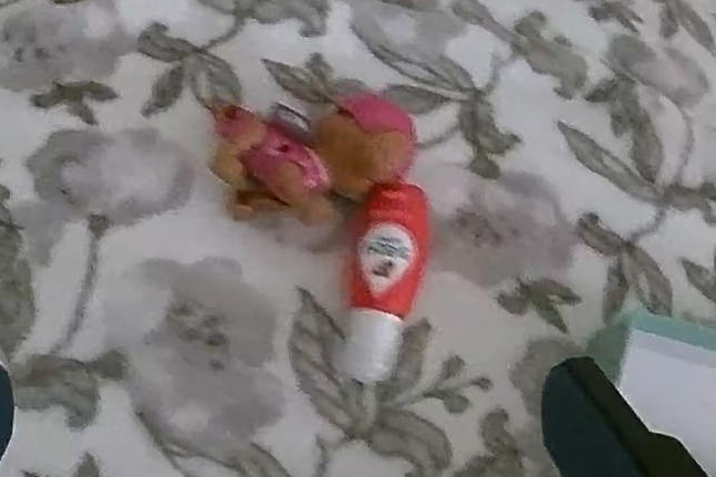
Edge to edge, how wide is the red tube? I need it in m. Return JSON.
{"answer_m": 0.026}
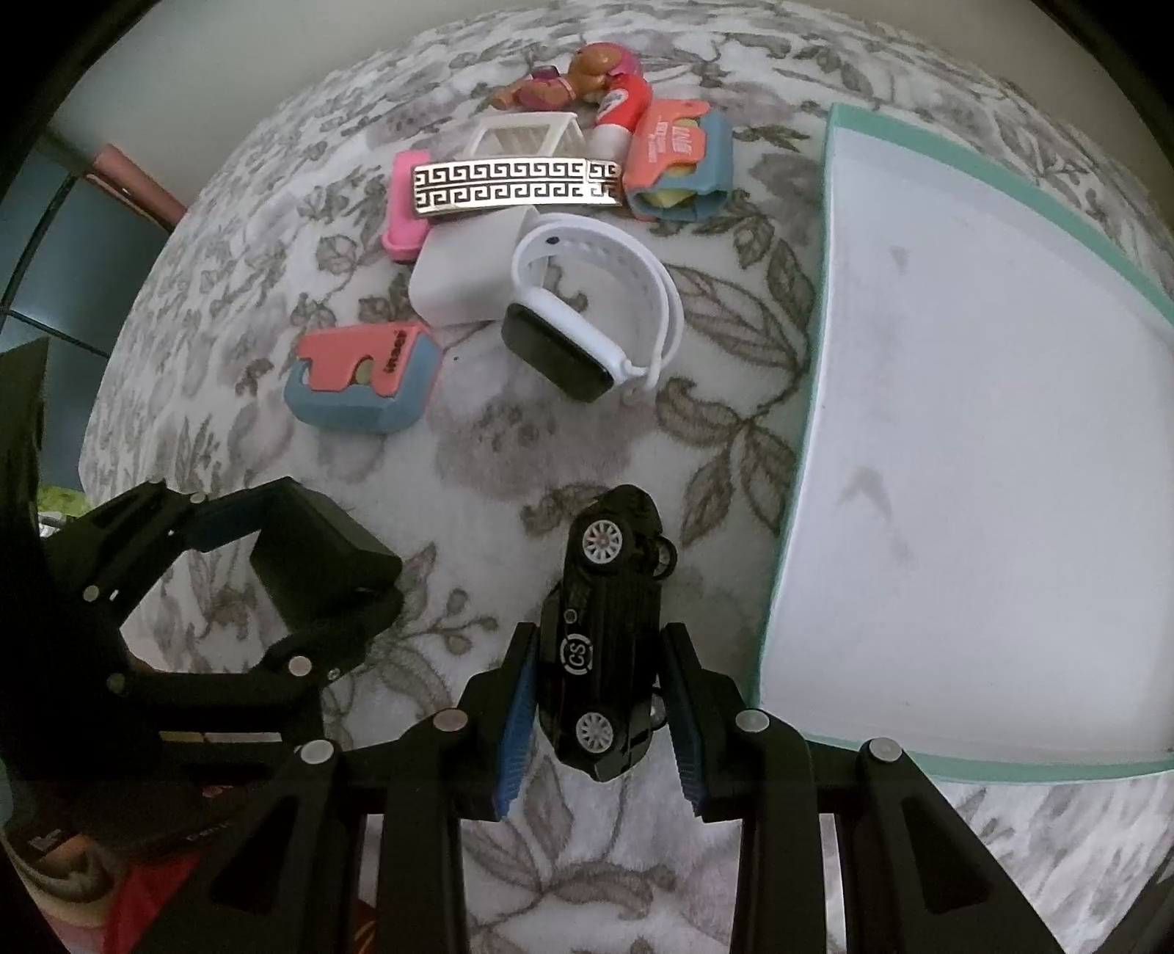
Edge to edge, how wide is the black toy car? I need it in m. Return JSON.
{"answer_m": 0.028}
